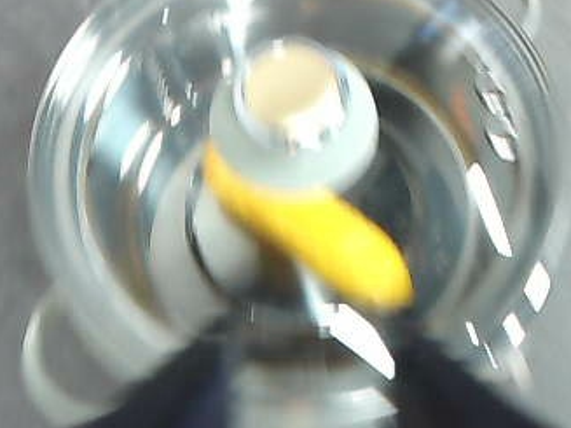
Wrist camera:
### What's the as-the-crow-flies distance from the surface at (30, 109) to the surface at (2, 110)? In millimeters, please.
18 mm.

### What's the as-the-crow-flies distance from the surface at (34, 200) to the surface at (95, 20)? In millimeters, please.
90 mm.

### What's the as-the-crow-flies distance from the surface at (142, 95) to the surface at (383, 214)? In millimeters, please.
145 mm.

### Relative to the surface at (465, 252), how far back does the surface at (2, 110) sit? In millimeters, please.
139 mm.

### which of the surface at (30, 109) and the surface at (34, 200) does the camera see from farther away
The surface at (30, 109).

